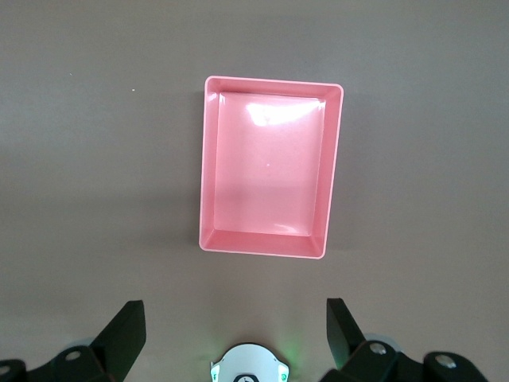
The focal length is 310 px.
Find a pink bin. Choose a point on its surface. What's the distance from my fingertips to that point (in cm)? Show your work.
Where the fingertips would meet: pixel (235, 304), depth ≈ 16.4 cm
Pink bin: pixel (271, 131), depth ≈ 64.1 cm
Forward = object depth - fingertip depth = 64.1 - 16.4 = 47.7 cm
Right of the fingertips ≈ 4.3 cm
Down from the fingertips ≈ -18.6 cm
Straight-line distance = √(forward² + right² + down²) = √(47.7² + 4.3² + (-18.6)²) = 51.4 cm
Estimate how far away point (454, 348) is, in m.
0.724
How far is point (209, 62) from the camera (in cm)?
61.9
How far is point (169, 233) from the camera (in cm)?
69.1
